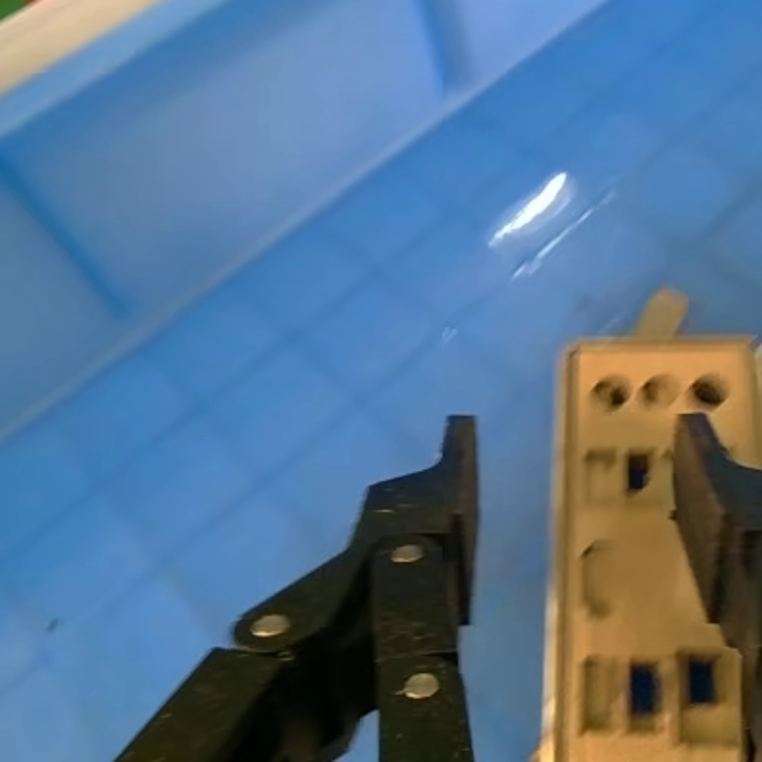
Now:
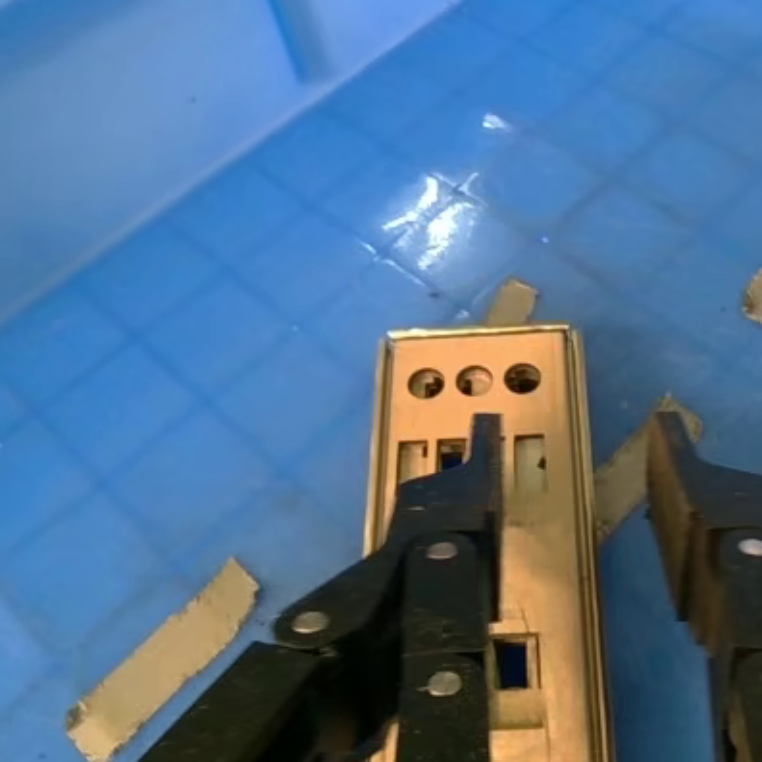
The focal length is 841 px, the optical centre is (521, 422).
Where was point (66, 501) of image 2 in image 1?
[232, 495]
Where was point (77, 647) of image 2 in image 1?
hidden
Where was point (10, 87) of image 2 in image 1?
[190, 96]
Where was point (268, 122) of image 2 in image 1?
[413, 127]
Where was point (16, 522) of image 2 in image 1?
[185, 514]
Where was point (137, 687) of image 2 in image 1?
hidden
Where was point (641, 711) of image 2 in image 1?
out of view
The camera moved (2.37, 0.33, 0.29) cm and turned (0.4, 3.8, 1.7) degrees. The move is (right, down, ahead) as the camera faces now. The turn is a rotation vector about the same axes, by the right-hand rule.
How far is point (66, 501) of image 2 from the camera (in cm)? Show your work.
Match in image 1: (232, 495)
Lens distortion: small
With the camera's turn undone = (232, 495) rotated by (-0.4, -3.8, -1.7) degrees = (170, 512)
Disparity in x = 170 - 66 = 104 px
Pixels from centre = 170 - 521 = -351 px
Depth = (focal length · move right - pixels from centre · move ahead) / disparity = (841 · 2.37 - (-351) · 0.29) / 104 = (1993.17 - (-101.79)) / 104 = 2094.96 / 104 = 20.1 cm
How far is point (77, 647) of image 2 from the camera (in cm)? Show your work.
Match in image 1: hidden, so can't triangulate
Depth ≈ 17.9 cm
